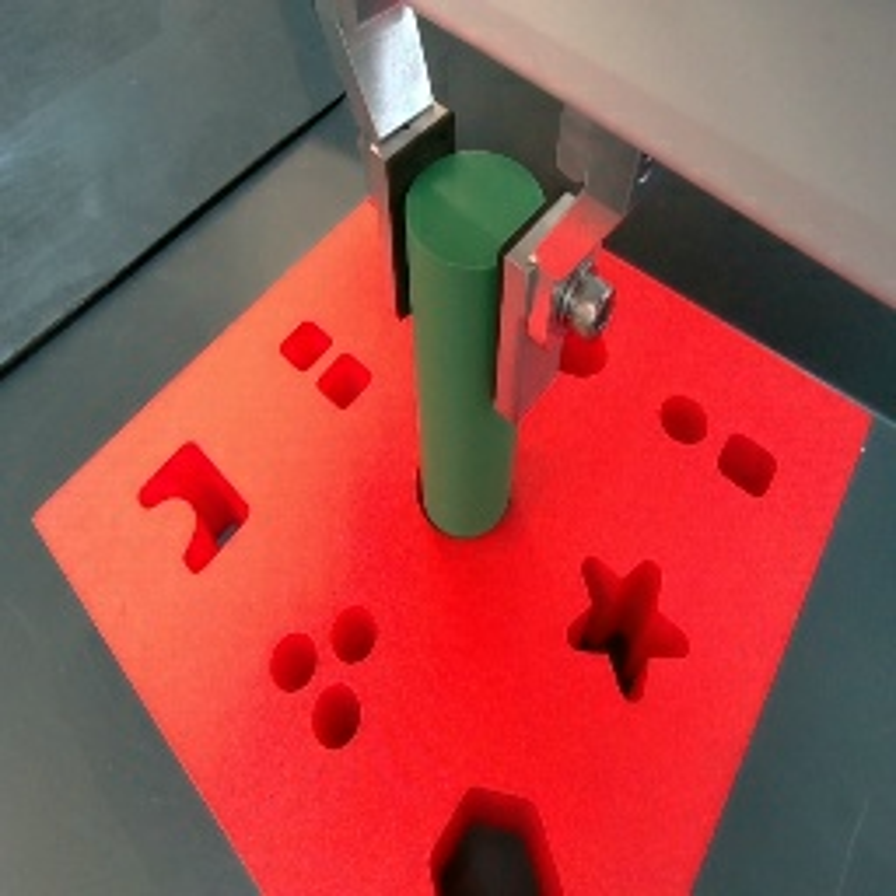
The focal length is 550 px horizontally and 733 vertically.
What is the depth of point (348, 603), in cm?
18.1
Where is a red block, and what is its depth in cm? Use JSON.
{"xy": [351, 687], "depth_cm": 16.9}
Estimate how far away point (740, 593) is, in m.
0.176
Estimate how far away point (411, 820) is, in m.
0.152
